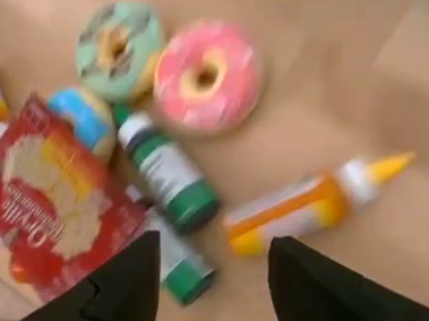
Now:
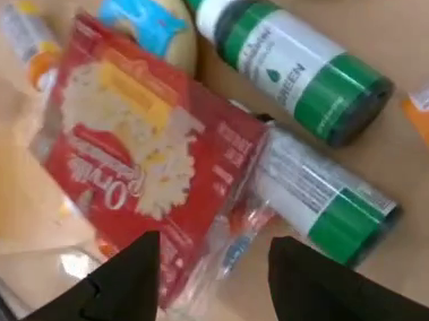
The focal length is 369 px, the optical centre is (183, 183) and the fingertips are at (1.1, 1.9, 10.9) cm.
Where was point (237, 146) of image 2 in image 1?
[130, 222]
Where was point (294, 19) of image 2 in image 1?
[179, 151]
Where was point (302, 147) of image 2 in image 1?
[170, 227]
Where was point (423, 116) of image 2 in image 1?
[230, 226]
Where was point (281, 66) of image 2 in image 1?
[165, 177]
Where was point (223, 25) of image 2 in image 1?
[135, 142]
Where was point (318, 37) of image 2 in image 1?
[189, 166]
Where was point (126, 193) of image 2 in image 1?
[46, 236]
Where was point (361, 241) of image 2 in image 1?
[190, 289]
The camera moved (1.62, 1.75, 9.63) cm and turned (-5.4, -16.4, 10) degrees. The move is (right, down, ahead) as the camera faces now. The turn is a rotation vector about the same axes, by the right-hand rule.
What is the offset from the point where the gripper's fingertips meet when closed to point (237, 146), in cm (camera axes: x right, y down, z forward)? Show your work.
Match in image 1: (130, 222)
Lens distortion: small
With the camera's turn undone = (130, 222) rotated by (5.4, 16.4, -10) degrees = (240, 186)
Disparity in y = 186 − 146 = 40 px
Pixels from centre = 186 − 183 = 3 px
Depth = (focal length × move down − pixels from centre × move ahead) / disparity = (369 × 1.75 − 3 × 9.63) / 40 = (645.75 − 28.89) / 40 = 616.86 / 40 = 15.4 cm
Right of the camera = (x − centre x) × depth / focal length = (237 − 183) × 15.4 / 369 = 2.3 cm
Down from the camera = (y − centre y) × depth / focal length = (146 − 183) × 15.4 / 369 = -1.5 cm
Offset = (right, down, depth) − fingertips = (2.3, -1.5, 15.4) − (1.1, 1.9, 10.9) = (1.2, -3.4, 4.5) cm
Between the fingers? no
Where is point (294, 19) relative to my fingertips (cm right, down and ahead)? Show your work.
Match in image 1: (179, 151)
Lens distortion: small
With the camera's turn undone = (179, 151) rotated by (5.4, 16.4, -10) degrees = (278, 105)
Disparity in y = 105 − 19 = 86 px
Pixels from centre = 105 − 183 = -78 px
Depth = (focal length × move down − pixels from centre × move ahead) / disparity = (369 × 1.75 − (-78) × 9.63) / 86 = (645.75 − (-751.14)) / 86 = 1396.89 / 86 = 16.2 cm
Right of the camera = (x − centre x) × depth / focal length = (294 − 183) × 16.2 / 369 = 4.9 cm
Down from the camera = (y − centre y) × depth / focal length = (19 − 183) × 16.2 / 369 = -7.2 cm
Offset = (right, down, depth) − fingertips = (4.9, -7.2, 16.2) − (1.1, 1.9, 10.9) = (3.8, -9.1, 5.3) cm
Between the fingers? no
